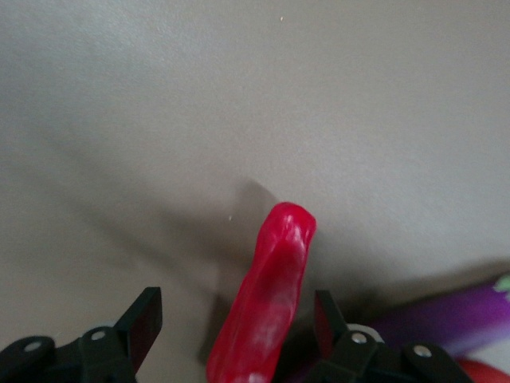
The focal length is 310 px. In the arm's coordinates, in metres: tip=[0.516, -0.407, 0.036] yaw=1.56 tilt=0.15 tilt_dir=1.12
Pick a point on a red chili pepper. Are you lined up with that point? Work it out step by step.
Red chili pepper: at (245, 354)
Where the gripper would land: (237, 307)
Offset right in the picture ≈ 0.003 m
Offset up in the picture ≈ -0.025 m
Picture right, in the arm's axes = (cos(yaw), sin(yaw)) = (cos(1.56), sin(1.56)) = (0.011, 1.000)
Picture up, in the arm's axes = (-sin(yaw), cos(yaw)) = (-1.000, 0.011)
Move = offset right × picture right + offset up × picture up = 0.003 × (0.011, 1.000) + (-0.025) × (-1.000, 0.011) = (0.025, 0.003) m
Target = tip + move = (0.516, -0.407) + (0.025, 0.003) = (0.541, -0.404) m
Distance to move = √(0.025² + 0.003²) = 0.025 m
Lined up (within 0.02 m)? 0.025 ≥ 0.02, so no
